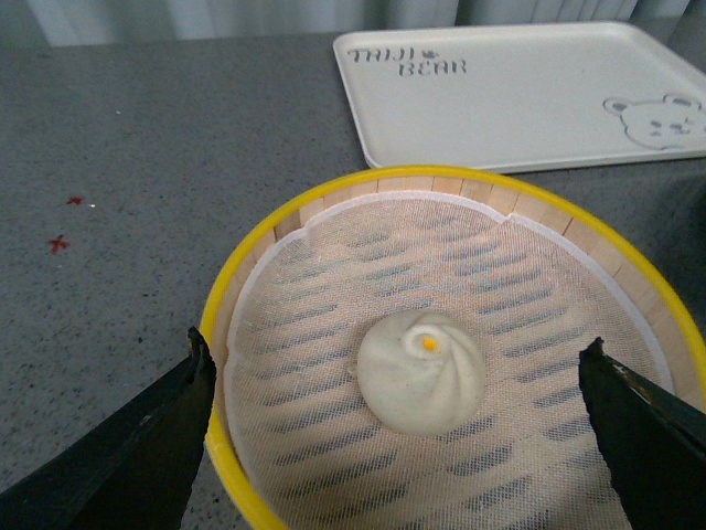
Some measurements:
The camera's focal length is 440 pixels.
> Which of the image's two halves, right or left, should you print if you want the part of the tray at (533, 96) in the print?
Right.
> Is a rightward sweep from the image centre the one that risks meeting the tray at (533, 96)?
Yes.
